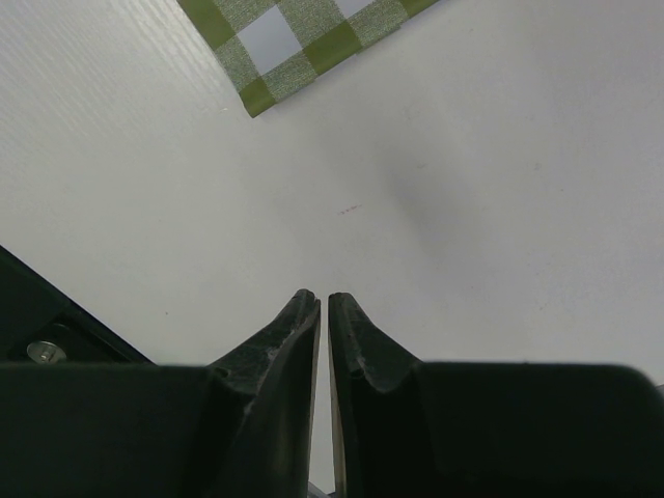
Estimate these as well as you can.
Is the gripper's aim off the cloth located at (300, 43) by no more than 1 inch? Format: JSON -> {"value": false}
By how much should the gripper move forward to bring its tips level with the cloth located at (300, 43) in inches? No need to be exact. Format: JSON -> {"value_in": 5}
